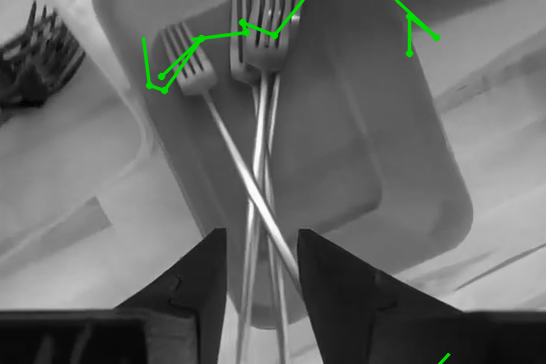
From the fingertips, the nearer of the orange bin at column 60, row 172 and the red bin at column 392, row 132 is the red bin.
